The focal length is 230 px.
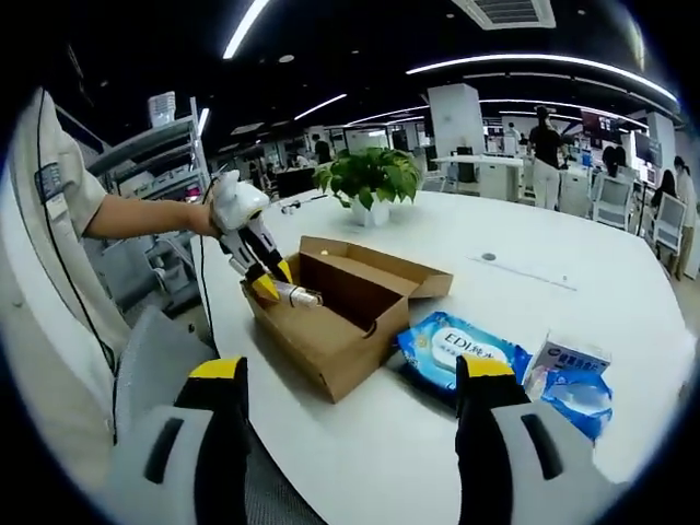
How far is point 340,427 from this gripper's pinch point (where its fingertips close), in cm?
18.7

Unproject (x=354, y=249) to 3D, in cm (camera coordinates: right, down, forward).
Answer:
(0.9, -2.2, 59.5)

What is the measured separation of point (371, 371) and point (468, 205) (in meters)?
0.857

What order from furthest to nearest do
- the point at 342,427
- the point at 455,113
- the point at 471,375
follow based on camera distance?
1. the point at 455,113
2. the point at 342,427
3. the point at 471,375

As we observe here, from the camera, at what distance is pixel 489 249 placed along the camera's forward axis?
1.762ft

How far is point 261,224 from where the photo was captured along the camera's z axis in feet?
1.194

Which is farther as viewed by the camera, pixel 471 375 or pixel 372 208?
pixel 372 208

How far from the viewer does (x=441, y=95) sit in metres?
4.252

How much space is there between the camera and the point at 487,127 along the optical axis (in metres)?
4.800

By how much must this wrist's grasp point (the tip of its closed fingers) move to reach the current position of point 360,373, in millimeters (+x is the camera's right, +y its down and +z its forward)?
(1, 97, 150)

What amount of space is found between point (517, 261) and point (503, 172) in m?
2.737

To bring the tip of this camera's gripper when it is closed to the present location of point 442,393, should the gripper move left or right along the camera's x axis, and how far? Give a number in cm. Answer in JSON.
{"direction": "right", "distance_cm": 9.5}

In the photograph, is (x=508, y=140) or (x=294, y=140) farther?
(x=294, y=140)

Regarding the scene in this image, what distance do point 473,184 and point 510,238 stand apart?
439.0cm

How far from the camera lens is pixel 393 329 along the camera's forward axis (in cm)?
30.0

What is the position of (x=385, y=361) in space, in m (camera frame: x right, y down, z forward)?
(0.050, 0.151, 0.311)

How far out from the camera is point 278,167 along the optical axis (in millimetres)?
5645

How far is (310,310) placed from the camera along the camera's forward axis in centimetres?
45.6

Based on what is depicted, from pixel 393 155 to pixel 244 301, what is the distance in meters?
0.647

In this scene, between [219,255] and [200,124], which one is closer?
[219,255]

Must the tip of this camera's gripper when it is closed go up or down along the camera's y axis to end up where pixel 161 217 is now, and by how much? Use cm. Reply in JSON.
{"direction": "up", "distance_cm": 12.5}

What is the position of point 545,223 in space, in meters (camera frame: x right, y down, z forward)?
(0.700, -0.125, 0.609)

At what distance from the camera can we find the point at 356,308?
0.407 m

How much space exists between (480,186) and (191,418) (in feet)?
11.215

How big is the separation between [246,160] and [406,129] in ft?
14.451

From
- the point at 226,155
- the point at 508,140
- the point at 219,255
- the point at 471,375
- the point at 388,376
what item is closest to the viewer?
the point at 471,375

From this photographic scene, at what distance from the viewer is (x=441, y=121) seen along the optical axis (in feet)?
15.106
